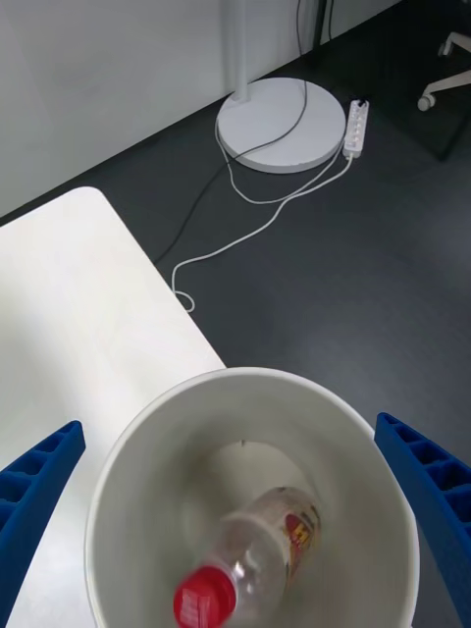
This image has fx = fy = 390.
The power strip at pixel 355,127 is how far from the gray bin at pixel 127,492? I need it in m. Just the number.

1.80

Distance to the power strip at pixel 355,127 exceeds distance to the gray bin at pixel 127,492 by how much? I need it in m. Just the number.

1.39

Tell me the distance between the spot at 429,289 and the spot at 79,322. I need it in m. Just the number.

1.22

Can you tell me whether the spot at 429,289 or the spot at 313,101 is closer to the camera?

spot at 429,289

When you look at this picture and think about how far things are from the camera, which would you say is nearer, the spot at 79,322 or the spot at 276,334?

spot at 79,322

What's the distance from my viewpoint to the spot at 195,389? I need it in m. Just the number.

0.29

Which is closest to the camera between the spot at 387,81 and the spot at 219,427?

spot at 219,427

